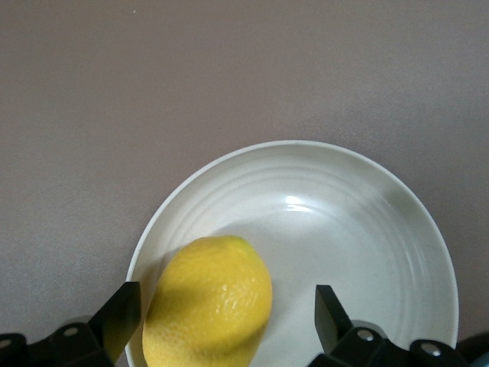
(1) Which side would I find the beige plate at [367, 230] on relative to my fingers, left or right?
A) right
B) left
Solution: A
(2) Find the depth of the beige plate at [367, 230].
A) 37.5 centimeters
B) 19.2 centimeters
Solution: B
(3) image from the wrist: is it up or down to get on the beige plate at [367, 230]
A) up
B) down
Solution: A
